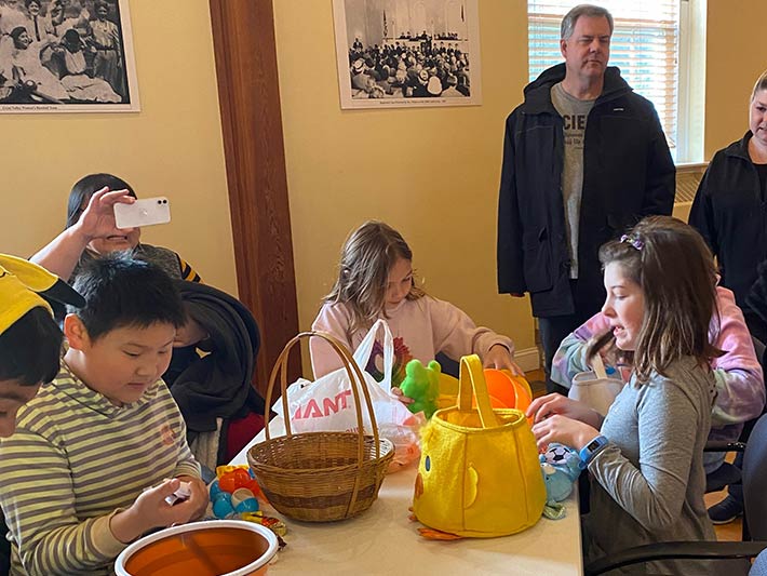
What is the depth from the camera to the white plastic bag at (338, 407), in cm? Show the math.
Edge pixels: (391, 334), (392, 470)
Physical size parallel to the image plane ≈ 26.5 cm
Apparent size = √((392 - 391)² + (470 - 334)²) = 136 px
Focal length ≈ 760 px
Distance from the camera = focal length · physical size / apparent size = 760 · 26.5 / 136 = 148.1 cm
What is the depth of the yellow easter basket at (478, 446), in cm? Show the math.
Edge pixels: (476, 355), (476, 539)
Physical size parallel to the image plane ≈ 28.3 cm
Apparent size = 539 - 355 = 184 px
Distance from the camera = focal length · physical size / apparent size = 760 · 28.3 / 184 = 116.9 cm
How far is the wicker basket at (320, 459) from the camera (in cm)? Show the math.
Edge pixels: (317, 332), (317, 522)
Physical size parallel to the image plane ≈ 30.7 cm
Apparent size = 522 - 332 = 190 px
Distance from the camera = focal length · physical size / apparent size = 760 · 30.7 / 190 = 122.8 cm
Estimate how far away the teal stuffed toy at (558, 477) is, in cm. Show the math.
Edge pixels: (555, 444), (560, 518)
Physical size parallel to the image plane ≈ 12.6 cm
Apparent size = √((560 - 555)² + (518 - 444)²) = 74 px
Distance from the camera = focal length · physical size / apparent size = 760 · 12.6 / 74 = 129.4 cm
